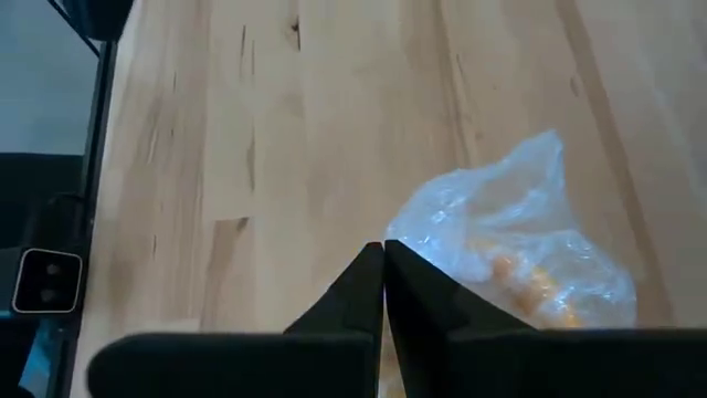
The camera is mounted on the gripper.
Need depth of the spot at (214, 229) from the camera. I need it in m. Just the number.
0.28
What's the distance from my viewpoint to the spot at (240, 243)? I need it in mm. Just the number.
269
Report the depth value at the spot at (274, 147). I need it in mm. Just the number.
290
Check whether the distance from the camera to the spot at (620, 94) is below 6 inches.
no
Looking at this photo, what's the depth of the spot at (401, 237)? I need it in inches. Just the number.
10
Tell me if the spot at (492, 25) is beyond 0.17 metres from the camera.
yes
